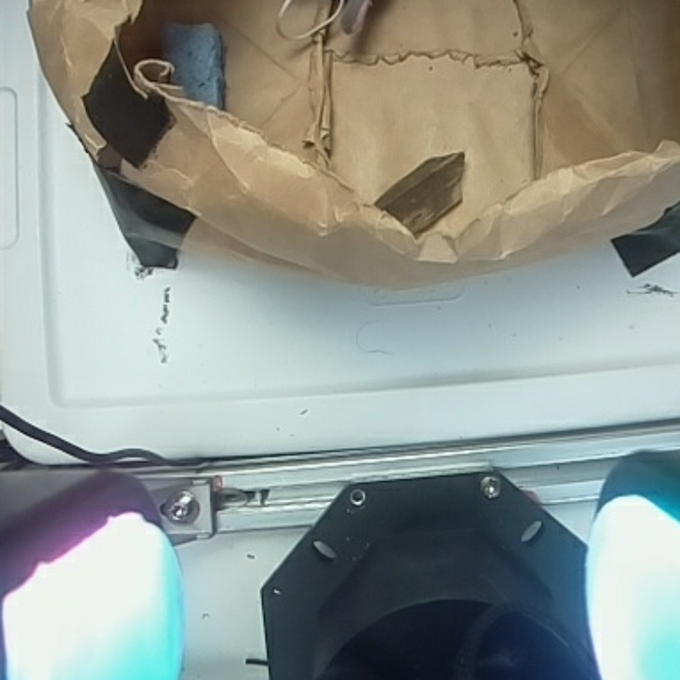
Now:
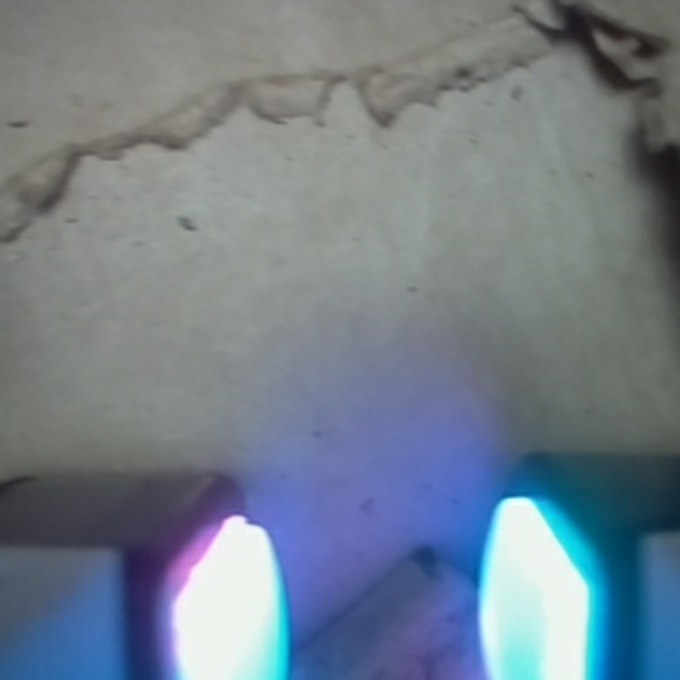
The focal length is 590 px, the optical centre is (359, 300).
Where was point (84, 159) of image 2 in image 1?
[412, 54]
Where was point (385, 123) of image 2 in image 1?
[476, 66]
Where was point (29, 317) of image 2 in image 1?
[390, 81]
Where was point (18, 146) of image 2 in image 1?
[399, 47]
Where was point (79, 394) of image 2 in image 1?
[395, 99]
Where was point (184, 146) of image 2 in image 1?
[433, 58]
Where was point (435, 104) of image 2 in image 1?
[489, 65]
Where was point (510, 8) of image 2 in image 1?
[514, 50]
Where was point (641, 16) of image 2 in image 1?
[545, 59]
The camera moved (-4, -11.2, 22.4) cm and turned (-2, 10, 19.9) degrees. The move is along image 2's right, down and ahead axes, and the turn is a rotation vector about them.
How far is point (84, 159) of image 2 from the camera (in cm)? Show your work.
Same point in image 1: (412, 54)
Lens distortion: small
Corrected for the turn = (412, 54) rotated by (2, -10, -19.9) degrees = (218, 41)
Shift in x = 218 - 84 = 134 px
Pixels from centre = 218 - 359 = -141 px
Depth = (focal length × move right - pixels from centre × move ahead) / shift = (590 × (-4) - (-141) × 22.4) / 134 = (-2360 - (-3158.4)) / 134 = 798.4 / 134 = 6.0 cm
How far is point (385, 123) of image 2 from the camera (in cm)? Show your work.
Same point in image 1: (476, 66)
Lens distortion: small
Corrected for the turn = (476, 66) rotated by (2, -10, -19.9) degrees = (284, 35)
Shift in x = 284 - 385 = -101 px
Pixels from centre = 284 - 359 = -75 px
Depth = (focal length × move right - pixels from centre × move ahead) / shift = (590 × (-4) - (-75) × 22.4) / (-101) = (-2360 - (-1680)) / (-101) = -680 / (-101) = 6.7 cm
